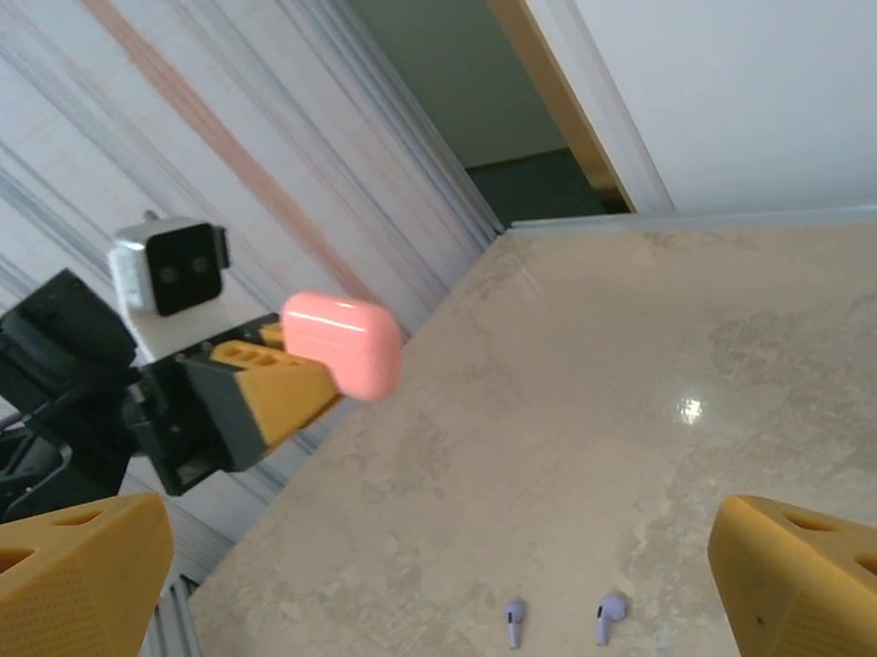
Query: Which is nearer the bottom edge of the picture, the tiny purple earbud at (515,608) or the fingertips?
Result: The tiny purple earbud at (515,608)
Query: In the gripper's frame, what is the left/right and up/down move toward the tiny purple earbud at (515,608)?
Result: 5.9 centimetres to the right, 30.8 centimetres down
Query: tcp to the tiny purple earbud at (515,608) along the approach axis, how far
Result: About 20.3 centimetres
